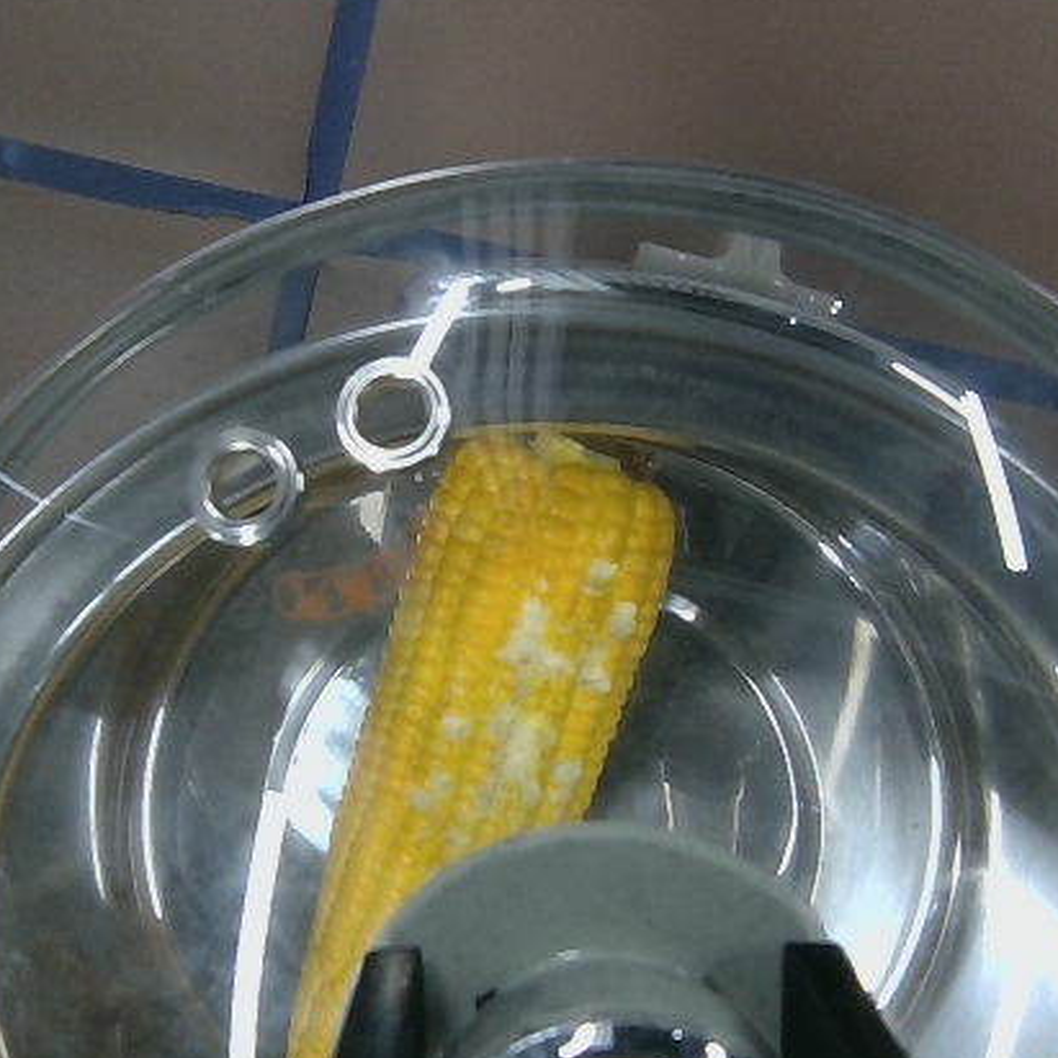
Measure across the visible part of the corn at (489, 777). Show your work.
Actual size ≈ 4.9 cm
Endpoints: (362, 734), (584, 810)
Size in the image = √((584 − 362)² + (810 − 734)²) = 235 px
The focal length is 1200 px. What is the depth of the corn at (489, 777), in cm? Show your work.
Depth = focal length × actual size / size in the image = 1200 × 4.9 / 235 = 25.0 cm
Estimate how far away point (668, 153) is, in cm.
30.0
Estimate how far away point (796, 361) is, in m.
0.207
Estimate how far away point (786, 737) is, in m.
0.287
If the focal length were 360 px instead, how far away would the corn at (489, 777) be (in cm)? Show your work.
Depth = focal length × actual size / size in the image = 360 × 4.9 / 235 = 7.5 cm
